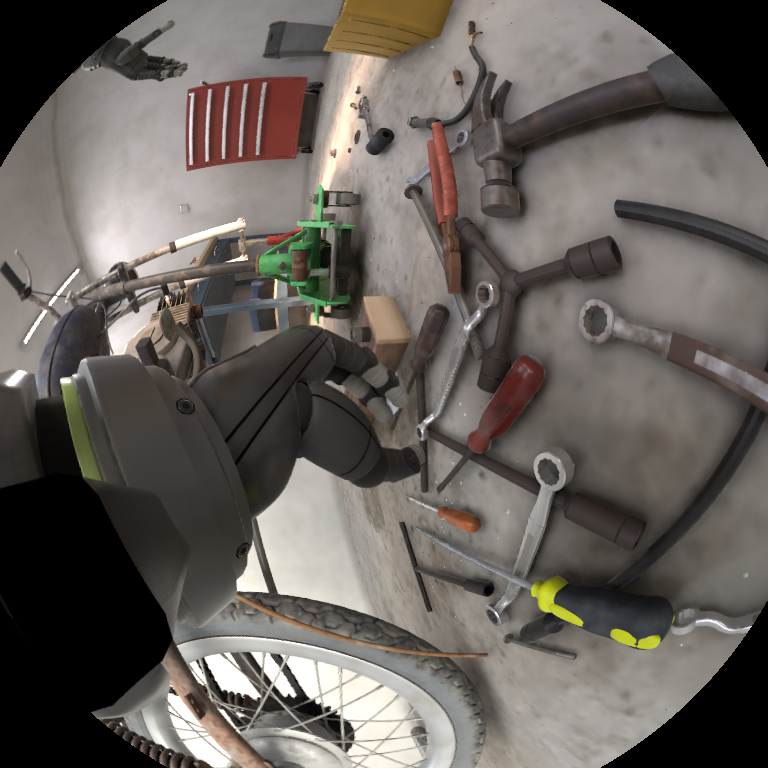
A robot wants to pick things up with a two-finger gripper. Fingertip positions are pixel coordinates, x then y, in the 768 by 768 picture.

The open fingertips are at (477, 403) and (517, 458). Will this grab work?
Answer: Yes

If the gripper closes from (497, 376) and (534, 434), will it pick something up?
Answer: No

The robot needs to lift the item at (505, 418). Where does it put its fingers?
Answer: [[485, 404], [523, 447]]

